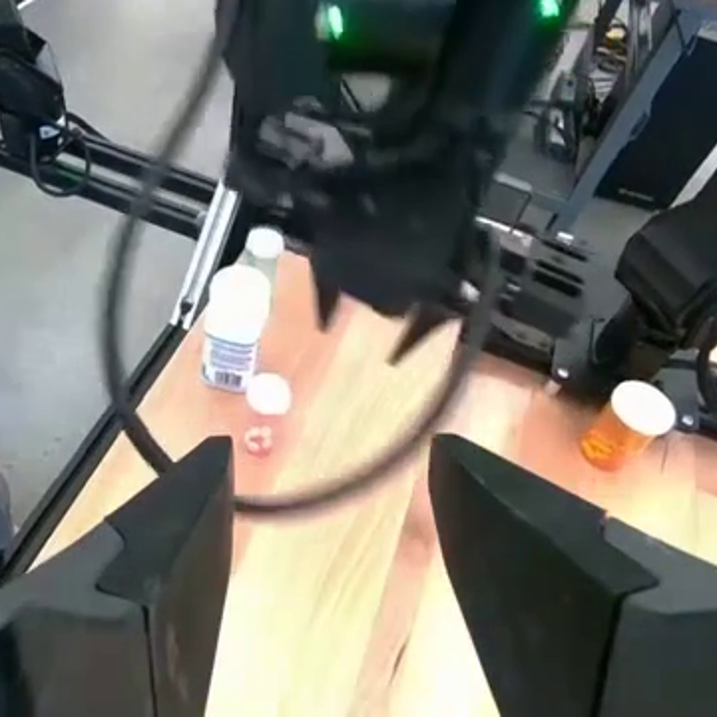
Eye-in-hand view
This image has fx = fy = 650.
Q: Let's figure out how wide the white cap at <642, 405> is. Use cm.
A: 4.6 centimetres
